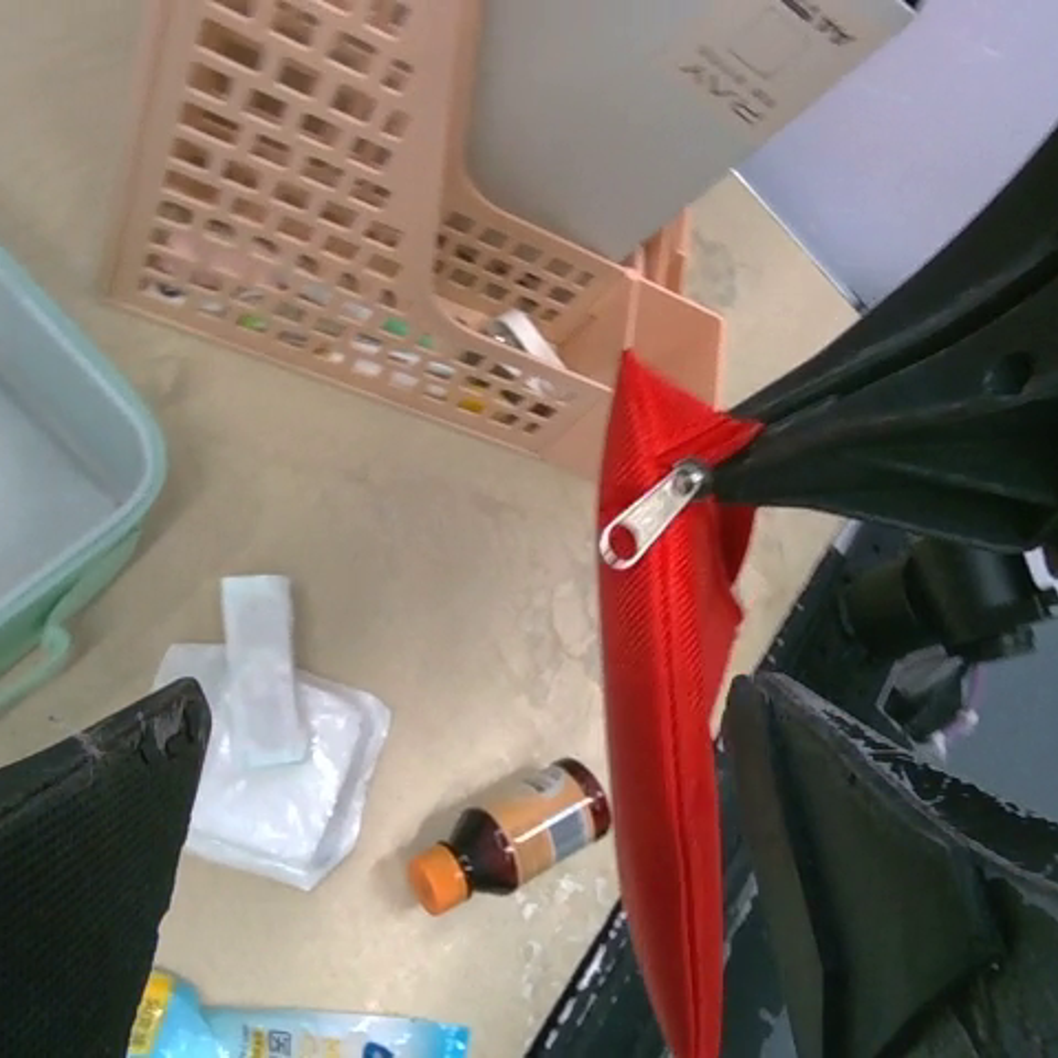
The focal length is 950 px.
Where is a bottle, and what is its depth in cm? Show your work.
Position in the image: (536, 821)
Edges: (485, 801), (530, 879)
Apparent size = sqrt((530 - 485)**2 + (879 - 801)**2) = 90 px
Physical size ~ 4.2 cm
Distance from the camera = focal length * physical size / apparent size = 950 * 4.2 / 90 = 44.3 cm
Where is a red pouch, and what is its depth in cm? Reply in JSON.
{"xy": [666, 600], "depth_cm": 18.1}
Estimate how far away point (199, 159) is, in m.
0.383
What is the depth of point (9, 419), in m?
0.430
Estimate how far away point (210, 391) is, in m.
0.488
